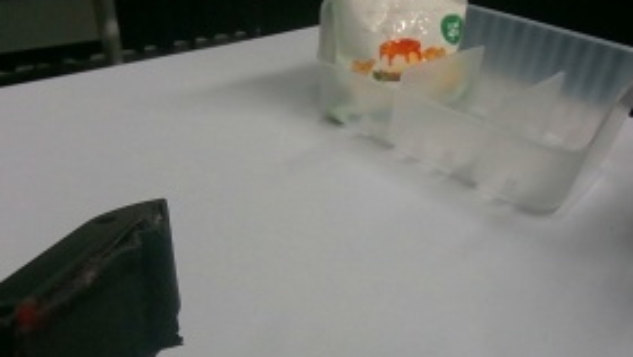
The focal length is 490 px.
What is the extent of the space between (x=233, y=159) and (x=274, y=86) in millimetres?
147

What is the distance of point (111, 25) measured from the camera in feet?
5.760

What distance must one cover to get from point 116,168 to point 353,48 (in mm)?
199

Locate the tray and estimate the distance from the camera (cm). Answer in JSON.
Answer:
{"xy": [525, 116], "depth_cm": 35.1}

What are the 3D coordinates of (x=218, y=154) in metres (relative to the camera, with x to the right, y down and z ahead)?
(-0.069, -0.016, 0.361)

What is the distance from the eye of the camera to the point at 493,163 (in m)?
0.318

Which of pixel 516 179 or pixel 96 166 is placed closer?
pixel 516 179

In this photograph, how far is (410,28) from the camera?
401 millimetres

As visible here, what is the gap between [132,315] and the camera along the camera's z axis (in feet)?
0.255

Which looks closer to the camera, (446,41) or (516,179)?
(516,179)

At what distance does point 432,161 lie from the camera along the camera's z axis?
0.355 meters

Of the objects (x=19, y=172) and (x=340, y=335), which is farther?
(x=19, y=172)

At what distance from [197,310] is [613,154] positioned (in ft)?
1.199

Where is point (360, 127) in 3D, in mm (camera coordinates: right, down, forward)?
(36, -41, 396)

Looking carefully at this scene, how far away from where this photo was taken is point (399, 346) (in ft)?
0.714

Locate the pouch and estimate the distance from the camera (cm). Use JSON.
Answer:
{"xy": [396, 10], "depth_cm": 39.6}

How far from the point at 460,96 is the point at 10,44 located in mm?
1646

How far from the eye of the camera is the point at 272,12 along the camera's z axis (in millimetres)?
1578

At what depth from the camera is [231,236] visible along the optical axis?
0.283 m
